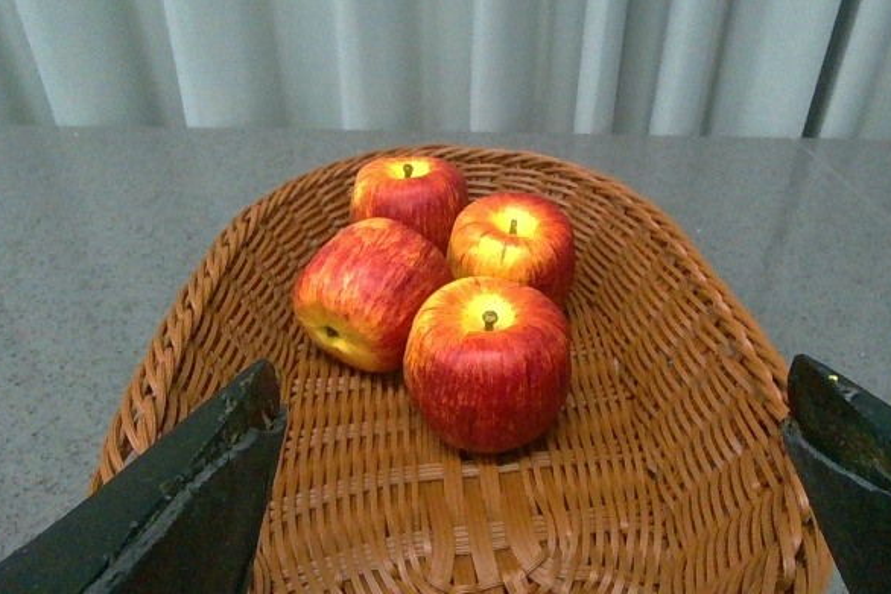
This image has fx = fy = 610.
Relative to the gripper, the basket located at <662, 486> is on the right.
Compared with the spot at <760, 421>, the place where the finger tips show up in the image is higher.
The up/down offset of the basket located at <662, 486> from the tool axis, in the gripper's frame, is 13.8 centimeters down.
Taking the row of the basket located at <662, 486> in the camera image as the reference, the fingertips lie above it.
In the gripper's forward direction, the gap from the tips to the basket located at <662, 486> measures 7.8 centimeters.
